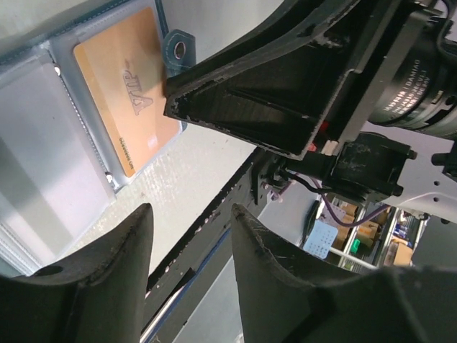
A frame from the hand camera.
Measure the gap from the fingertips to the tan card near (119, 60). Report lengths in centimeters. 8.5
